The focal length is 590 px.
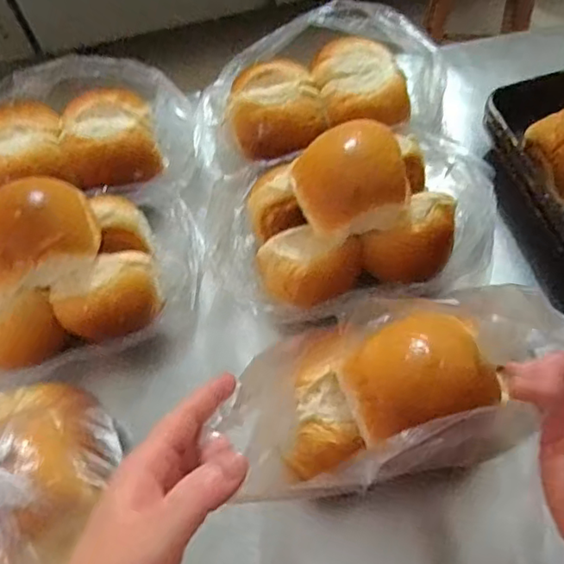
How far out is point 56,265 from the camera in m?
0.619

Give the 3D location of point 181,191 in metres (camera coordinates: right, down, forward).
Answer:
(-0.137, -0.124, 0.803)

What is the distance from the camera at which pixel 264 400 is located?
0.461m

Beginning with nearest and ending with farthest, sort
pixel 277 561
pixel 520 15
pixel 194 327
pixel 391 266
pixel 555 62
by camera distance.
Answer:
1. pixel 277 561
2. pixel 391 266
3. pixel 194 327
4. pixel 555 62
5. pixel 520 15

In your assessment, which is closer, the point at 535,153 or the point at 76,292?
the point at 76,292

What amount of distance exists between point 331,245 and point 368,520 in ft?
0.977

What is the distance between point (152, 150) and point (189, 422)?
1.705 feet

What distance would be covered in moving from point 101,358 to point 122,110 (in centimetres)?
31.9

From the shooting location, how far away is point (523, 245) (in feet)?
2.418

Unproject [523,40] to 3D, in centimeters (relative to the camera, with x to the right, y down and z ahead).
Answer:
(36.4, -36.5, 88.9)

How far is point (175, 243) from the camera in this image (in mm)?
737

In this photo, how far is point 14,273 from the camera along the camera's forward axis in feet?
1.989

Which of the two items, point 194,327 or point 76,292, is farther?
point 194,327

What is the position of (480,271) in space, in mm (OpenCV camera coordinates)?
(242, -13, 719)

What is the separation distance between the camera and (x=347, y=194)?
0.603 metres

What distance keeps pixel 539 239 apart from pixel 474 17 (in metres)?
1.665

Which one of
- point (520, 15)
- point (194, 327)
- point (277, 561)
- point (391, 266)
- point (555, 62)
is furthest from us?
point (520, 15)

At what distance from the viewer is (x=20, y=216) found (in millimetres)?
578

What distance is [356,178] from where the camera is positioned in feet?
1.965

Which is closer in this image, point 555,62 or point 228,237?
point 228,237

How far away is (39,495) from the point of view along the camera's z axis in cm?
47.8

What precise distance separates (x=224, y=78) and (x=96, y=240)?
1.000ft

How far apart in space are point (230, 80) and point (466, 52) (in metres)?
0.378
